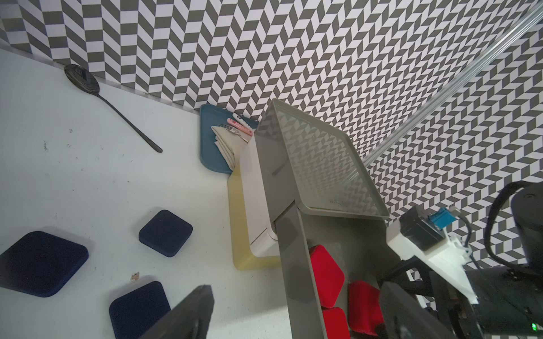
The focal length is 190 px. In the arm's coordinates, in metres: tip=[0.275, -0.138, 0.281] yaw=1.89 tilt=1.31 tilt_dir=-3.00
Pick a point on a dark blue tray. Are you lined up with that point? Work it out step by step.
Dark blue tray: at (211, 146)
Where the gripper would land if lowered straight down: below the image
Error right in the image ≈ -0.061 m
Error up in the image ≈ 0.345 m
Image right, in the arm's axes = (cos(yaw), sin(yaw)) = (cos(1.89), sin(1.89)) = (-0.314, 0.949)
Image up, in the arm's axes = (-sin(yaw), cos(yaw)) = (-0.949, -0.314)
Move = error right × image right + error up × image up = -0.061 × (-0.314, 0.949) + 0.345 × (-0.949, -0.314) = (-0.308, -0.166) m
Target = tip + move = (0.275, -0.138) + (-0.308, -0.166) = (-0.033, -0.304) m
Distance to move = √((-0.308)² + (-0.166)²) = 0.350 m
Lined up (within 0.02 m)? 0.350 ≥ 0.02, so no
